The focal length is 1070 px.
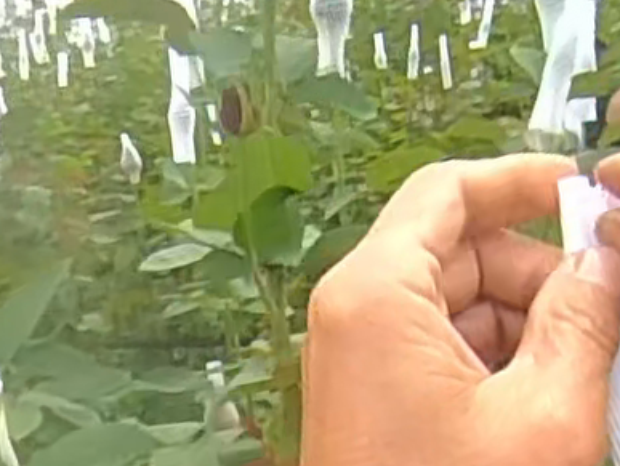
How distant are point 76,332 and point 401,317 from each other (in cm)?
73.9

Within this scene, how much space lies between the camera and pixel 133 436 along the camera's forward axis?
1.799 ft

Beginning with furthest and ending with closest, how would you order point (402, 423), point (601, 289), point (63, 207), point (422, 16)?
point (422, 16) → point (63, 207) → point (601, 289) → point (402, 423)

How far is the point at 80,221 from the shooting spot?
36.77 inches

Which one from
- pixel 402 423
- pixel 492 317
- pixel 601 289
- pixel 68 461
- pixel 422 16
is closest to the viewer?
pixel 402 423

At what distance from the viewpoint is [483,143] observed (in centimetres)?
82.8

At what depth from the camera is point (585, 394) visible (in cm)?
24.6

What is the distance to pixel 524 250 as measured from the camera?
296 mm

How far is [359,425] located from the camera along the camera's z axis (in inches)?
9.43

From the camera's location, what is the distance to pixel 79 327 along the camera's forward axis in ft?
3.098

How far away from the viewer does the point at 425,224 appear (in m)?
0.267

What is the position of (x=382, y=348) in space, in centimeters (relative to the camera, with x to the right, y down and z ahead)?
(1.6, 2.6, 24.2)

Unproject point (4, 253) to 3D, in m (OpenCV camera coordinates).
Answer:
(-0.267, 0.018, 0.926)

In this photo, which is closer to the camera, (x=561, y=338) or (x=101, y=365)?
(x=561, y=338)

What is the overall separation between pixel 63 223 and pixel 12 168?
0.064 m

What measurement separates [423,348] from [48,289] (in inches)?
29.17

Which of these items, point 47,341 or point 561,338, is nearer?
point 561,338

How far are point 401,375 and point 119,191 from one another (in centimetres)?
72.4

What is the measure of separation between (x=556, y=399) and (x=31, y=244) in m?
0.753

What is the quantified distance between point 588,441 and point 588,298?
4.3cm

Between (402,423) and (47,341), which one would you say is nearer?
(402,423)

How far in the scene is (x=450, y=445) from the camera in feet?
0.765

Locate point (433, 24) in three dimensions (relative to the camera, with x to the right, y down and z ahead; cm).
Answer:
(24.2, -40.9, 213.8)
